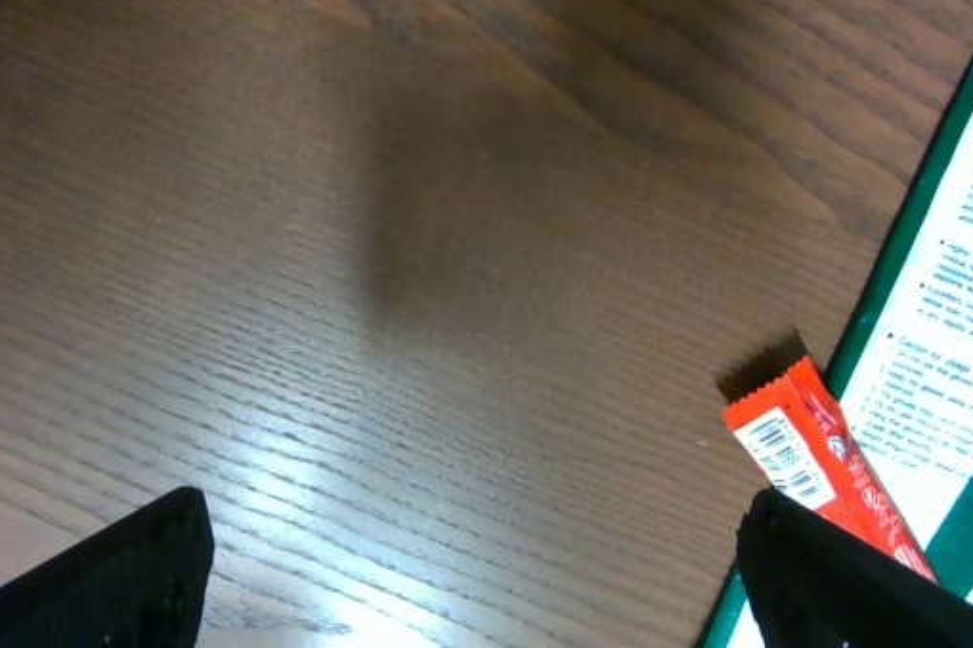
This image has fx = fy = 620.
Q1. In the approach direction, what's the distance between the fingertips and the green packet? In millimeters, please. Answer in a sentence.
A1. For the fingertips to be even with the green packet, the arm must advance 95 millimetres.

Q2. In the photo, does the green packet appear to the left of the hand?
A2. no

